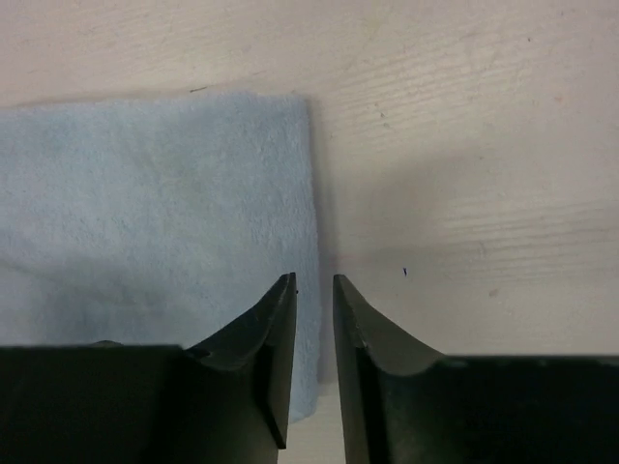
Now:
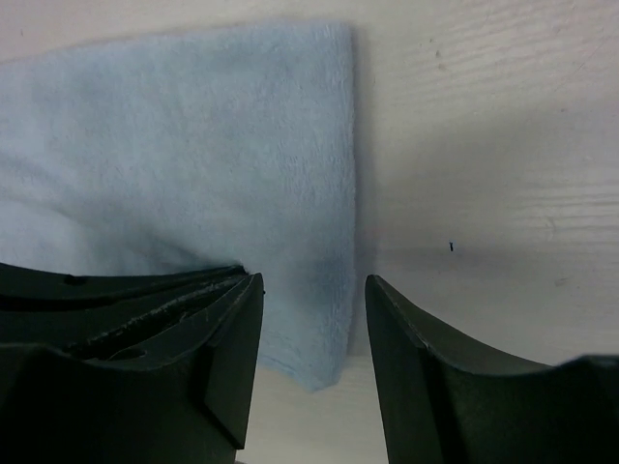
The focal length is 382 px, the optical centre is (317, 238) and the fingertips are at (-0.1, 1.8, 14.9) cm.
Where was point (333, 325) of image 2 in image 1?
[308, 361]
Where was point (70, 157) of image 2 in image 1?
[27, 211]
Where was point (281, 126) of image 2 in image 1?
[245, 184]
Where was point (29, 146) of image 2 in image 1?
out of view
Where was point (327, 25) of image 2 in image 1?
[285, 97]
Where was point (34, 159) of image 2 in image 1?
out of view
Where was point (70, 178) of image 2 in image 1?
[27, 232]
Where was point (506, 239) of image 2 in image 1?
[448, 261]
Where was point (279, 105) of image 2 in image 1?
[240, 166]
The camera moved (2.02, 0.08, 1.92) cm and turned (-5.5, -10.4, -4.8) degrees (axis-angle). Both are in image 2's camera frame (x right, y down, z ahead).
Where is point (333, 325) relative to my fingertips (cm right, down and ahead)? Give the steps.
In image 1: (308, 361)
Lens distortion: small
With the camera's turn undone = (308, 361) rotated by (5.5, 10.4, 4.8) degrees = (368, 324)
Shift in x = 368 - 333 = 35 px
Pixels from centre = 368 - 317 = 51 px
Depth = (focal length · move right - pixels from centre · move ahead) / shift = (382 · 2.02 - 51 · 1.92) / 35 = (771.64 - 97.92) / 35 = 673.72 / 35 = 19.2 cm
Right of the camera = (x - centre x) · depth / focal length = (333 - 317) · 19.2 / 382 = 0.8 cm
Down from the camera = (y - centre y) · depth / focal length = (325 - 238) · 19.2 / 382 = 4.4 cm
Offset = (right, down, depth) - fingertips = (0.8, 4.4, 19.2) - (-0.1, 1.8, 14.9) = (0.9, 2.6, 4.3) cm
Is that point where the fingertips would close? no
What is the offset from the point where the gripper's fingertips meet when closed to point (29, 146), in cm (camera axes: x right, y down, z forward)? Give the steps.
In image 1: out of view, so can't triangulate
Estimated depth ≈ 24.5 cm
Right of the camera ≈ -18.8 cm
Down from the camera ≈ -6.0 cm
Offset = (right, down, depth) - fingertips = (-18.8, -6.0, 24.5) - (-0.1, 1.8, 14.9) = (-18.7, -7.8, 9.6) cm
Is that point where the fingertips would close? no
